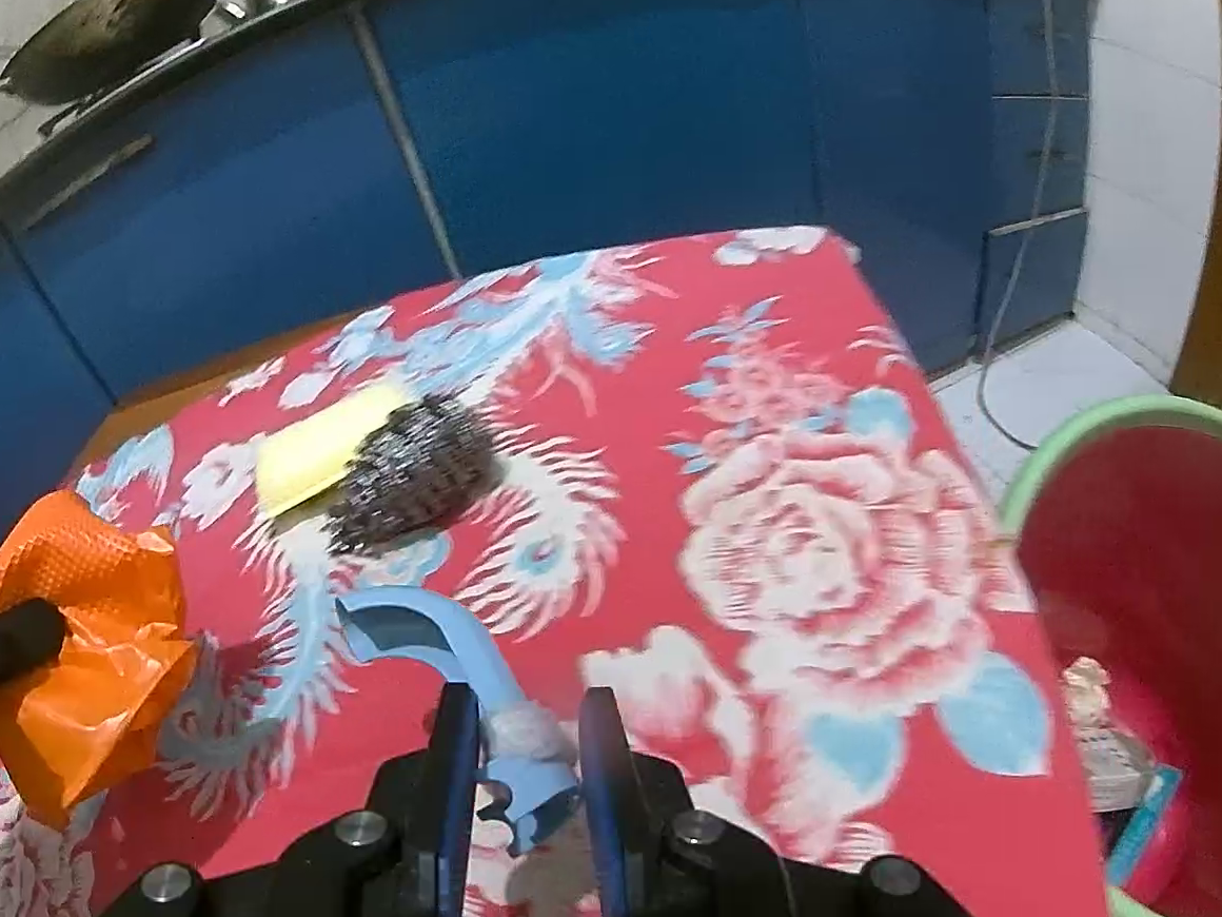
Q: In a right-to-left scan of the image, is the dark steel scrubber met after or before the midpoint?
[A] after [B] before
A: [A] after
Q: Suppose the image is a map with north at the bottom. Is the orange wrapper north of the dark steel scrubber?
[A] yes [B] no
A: [A] yes
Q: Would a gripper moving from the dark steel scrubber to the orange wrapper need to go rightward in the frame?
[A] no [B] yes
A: [A] no
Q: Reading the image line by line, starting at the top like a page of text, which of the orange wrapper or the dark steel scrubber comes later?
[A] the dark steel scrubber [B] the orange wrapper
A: [B] the orange wrapper
